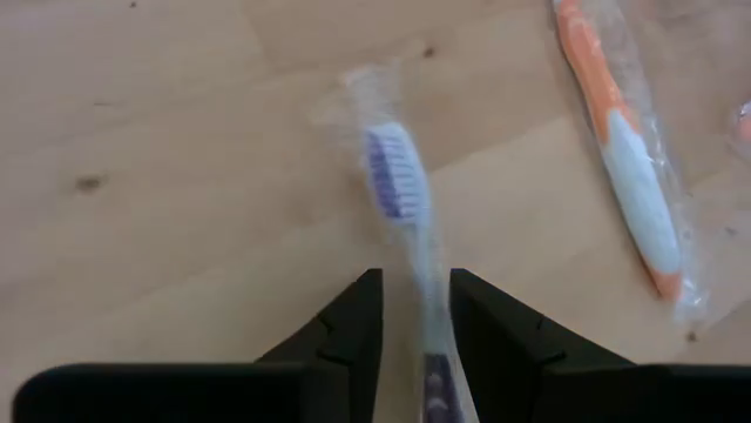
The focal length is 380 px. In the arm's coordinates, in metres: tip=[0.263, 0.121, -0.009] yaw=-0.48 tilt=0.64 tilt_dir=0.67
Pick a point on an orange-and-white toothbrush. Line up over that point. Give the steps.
Orange-and-white toothbrush: at (627, 159)
Where the gripper would land: (410, 282)
Offset right in the picture ~ 0.084 m
Offset up in the picture ~ 0.045 m
Picture right, in the arm's axes = (cos(yaw), sin(yaw)) = (cos(-0.48), sin(-0.48)) = (0.887, -0.462)
Picture up, in the arm's axes = (-sin(yaw), cos(yaw)) = (0.462, 0.887)
Move = offset right * picture right + offset up * picture up = 0.084 * (0.887, -0.462) + 0.045 * (0.462, 0.887) = (0.095, 0.001) m
New position = tip + move = (0.263, 0.121) + (0.095, 0.001) = (0.358, 0.122) m
Length of the move = sqrt(0.095**2 + 0.001**2) = 0.095 m
Lined up before moving (within 0.02 m)? 0.095 >= 0.02, so no
